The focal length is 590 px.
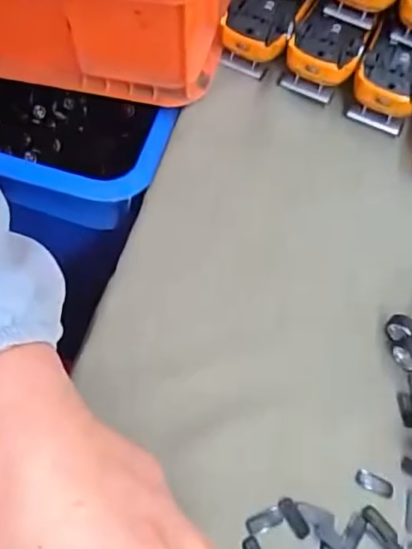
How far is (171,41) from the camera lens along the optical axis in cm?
39.1

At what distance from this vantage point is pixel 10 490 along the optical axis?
227 mm

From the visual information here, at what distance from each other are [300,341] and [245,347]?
0.04m

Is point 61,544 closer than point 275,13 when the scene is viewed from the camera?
Yes

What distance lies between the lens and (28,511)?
0.744ft

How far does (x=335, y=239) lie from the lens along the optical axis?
0.41 metres

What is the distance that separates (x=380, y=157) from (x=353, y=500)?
236mm

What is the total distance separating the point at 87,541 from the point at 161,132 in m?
0.29

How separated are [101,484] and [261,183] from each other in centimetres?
24.7

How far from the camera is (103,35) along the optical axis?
0.40 m

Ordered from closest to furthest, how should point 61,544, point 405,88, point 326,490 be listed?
point 61,544, point 326,490, point 405,88

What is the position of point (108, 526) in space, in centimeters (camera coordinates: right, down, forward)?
(-3.7, 9.4, 23.7)

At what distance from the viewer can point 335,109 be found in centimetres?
45.2

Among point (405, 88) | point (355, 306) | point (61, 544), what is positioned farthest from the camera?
point (405, 88)

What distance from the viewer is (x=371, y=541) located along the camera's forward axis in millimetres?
329

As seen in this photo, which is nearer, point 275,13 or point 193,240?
point 193,240

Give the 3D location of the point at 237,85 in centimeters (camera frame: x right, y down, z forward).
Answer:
(2.5, -15.1, 46.1)

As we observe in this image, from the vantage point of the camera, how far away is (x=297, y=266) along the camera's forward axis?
398 mm

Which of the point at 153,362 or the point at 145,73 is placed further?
the point at 145,73

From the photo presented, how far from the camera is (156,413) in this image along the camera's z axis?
0.34 metres

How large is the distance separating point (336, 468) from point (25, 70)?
35.2 centimetres

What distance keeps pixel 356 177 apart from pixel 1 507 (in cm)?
32.0

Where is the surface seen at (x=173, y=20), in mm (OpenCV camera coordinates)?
(-21, -166, 371)
